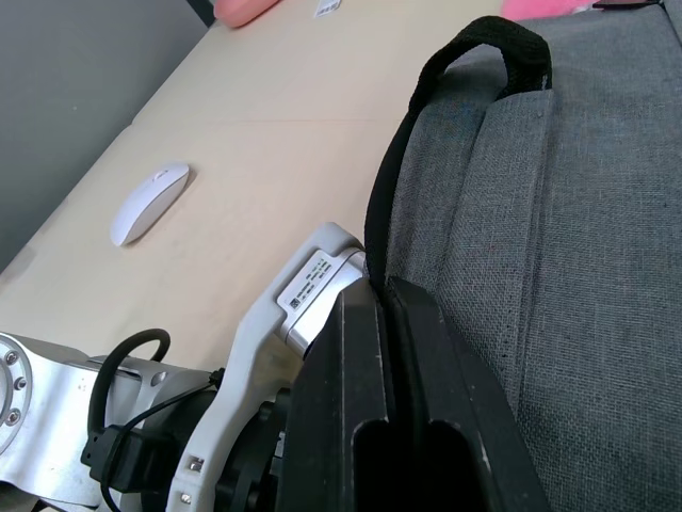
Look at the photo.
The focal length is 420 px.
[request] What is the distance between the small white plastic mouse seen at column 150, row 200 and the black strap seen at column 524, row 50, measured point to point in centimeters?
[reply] 40.1 cm
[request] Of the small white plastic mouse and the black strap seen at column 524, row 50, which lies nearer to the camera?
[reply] The black strap
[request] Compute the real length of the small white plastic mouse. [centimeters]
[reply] 11.2 cm
